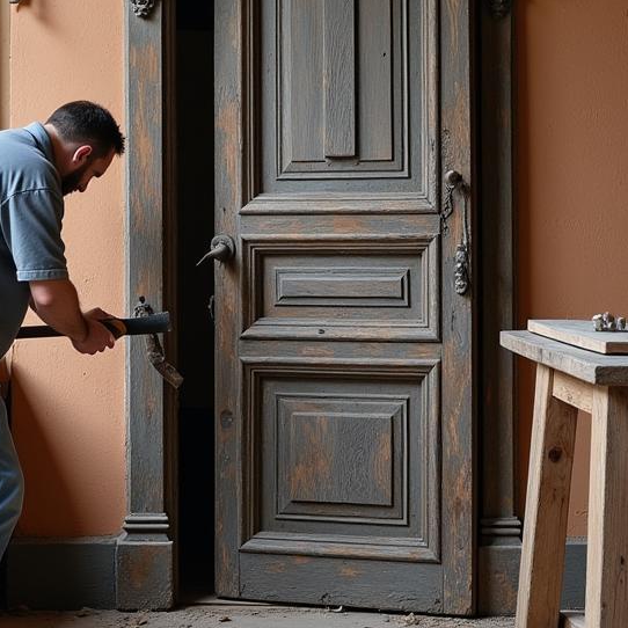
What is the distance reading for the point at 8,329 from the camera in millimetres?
3651

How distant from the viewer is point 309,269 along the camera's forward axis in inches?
176

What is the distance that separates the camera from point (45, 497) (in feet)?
14.6

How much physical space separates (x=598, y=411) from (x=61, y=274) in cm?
139

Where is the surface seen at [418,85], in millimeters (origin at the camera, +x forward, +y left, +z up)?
(4363, -342, 745)

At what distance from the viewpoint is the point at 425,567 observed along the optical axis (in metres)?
4.45

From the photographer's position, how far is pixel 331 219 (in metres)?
4.40

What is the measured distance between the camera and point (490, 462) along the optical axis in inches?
177

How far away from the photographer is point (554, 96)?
4415mm

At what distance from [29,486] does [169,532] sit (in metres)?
0.49

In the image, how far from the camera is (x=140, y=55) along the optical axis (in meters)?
4.34

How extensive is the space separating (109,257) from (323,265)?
71 cm

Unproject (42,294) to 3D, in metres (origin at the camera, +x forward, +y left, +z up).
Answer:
(3.49, 0.71, 0.05)

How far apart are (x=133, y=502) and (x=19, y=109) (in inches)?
53.1

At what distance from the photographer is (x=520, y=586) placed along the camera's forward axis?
3681mm

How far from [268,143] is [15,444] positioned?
51.5 inches

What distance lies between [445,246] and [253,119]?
761 millimetres

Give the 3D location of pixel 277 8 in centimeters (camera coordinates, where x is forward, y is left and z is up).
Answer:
(441, 12, 101)
